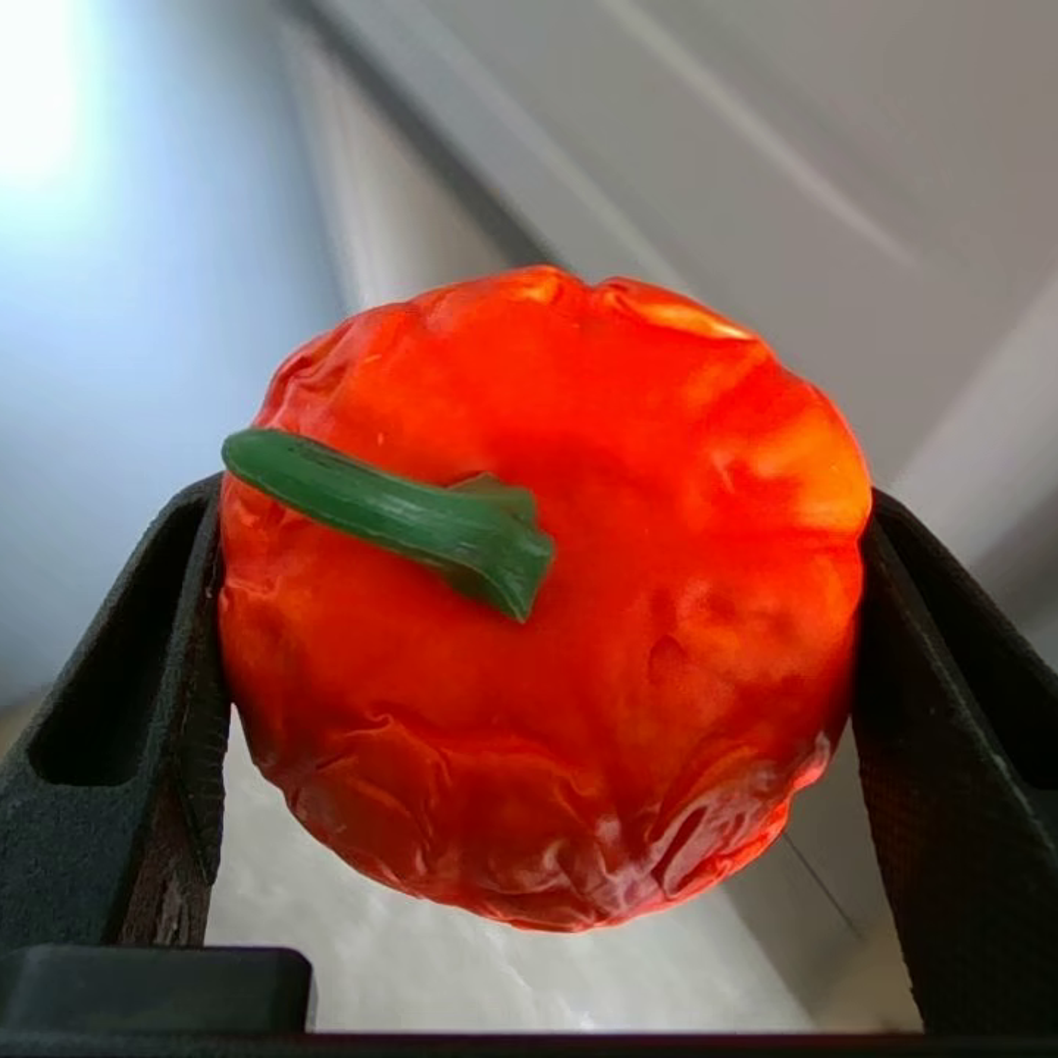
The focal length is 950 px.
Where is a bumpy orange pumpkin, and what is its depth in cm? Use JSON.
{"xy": [541, 603], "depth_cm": 8.6}
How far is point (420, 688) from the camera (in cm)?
8.5
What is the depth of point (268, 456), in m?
0.089
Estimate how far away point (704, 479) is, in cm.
8.9
